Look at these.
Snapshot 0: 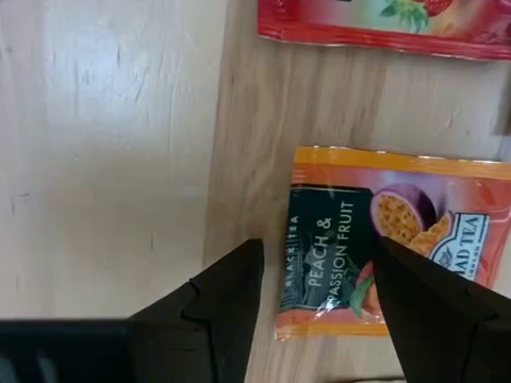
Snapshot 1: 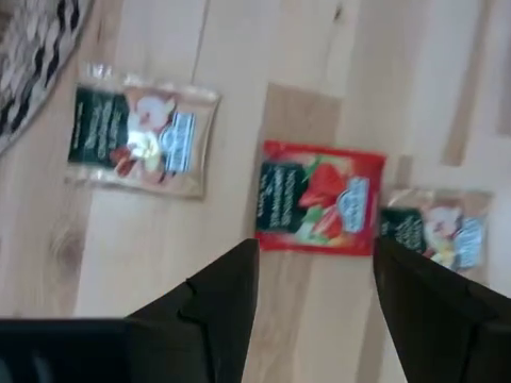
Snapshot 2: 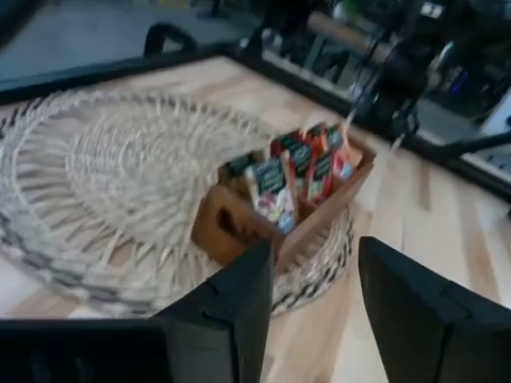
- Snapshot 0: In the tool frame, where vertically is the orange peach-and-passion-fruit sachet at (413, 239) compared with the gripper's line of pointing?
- up 6 mm
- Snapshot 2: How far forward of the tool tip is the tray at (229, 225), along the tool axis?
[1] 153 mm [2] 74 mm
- [1]
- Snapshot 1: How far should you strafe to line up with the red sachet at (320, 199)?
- right 9 mm
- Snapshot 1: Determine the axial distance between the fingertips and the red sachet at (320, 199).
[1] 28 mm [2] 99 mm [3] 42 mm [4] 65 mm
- [2]
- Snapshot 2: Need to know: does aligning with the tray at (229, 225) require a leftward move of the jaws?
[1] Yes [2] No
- [1]
